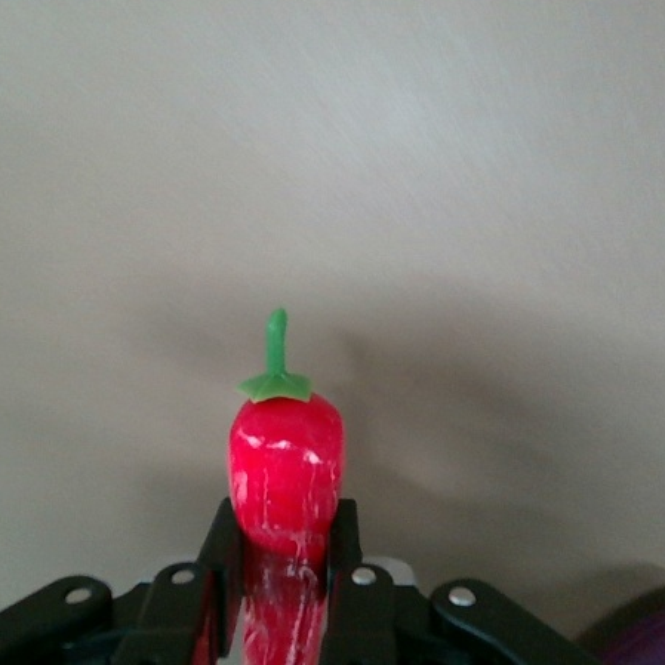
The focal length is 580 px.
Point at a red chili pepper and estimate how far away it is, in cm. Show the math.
Pixel: (286, 436)
Edges: (230, 487), (339, 487)
Apparent size = 339 - 230 = 109 px
Real size: about 2.7 cm
Distance = focal length * real size / apparent size = 580 * 2.7 / 109 = 14.4 cm
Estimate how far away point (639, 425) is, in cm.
19.4
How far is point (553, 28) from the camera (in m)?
0.18
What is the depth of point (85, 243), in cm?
21.6
